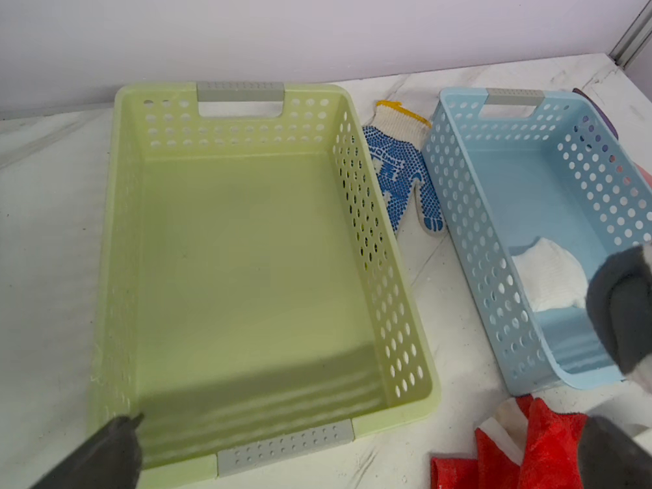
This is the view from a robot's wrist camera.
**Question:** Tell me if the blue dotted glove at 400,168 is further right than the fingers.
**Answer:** yes

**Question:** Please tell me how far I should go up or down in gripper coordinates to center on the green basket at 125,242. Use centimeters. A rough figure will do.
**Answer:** 9 cm down

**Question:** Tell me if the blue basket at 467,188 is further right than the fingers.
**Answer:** yes

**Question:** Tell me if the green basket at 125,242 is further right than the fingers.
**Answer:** no

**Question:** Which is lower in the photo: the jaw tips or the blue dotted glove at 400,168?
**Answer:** the jaw tips

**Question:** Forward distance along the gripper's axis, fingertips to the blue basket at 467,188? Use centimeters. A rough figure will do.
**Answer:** roughly 32 cm

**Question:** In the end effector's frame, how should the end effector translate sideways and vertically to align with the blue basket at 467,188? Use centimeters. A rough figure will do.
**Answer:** 10 cm to the right, 10 cm down

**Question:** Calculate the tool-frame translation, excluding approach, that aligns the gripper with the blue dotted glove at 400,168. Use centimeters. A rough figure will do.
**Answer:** 4 cm to the right, 12 cm down

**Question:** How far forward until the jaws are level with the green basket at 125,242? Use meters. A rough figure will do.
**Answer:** roughly 0.22 m

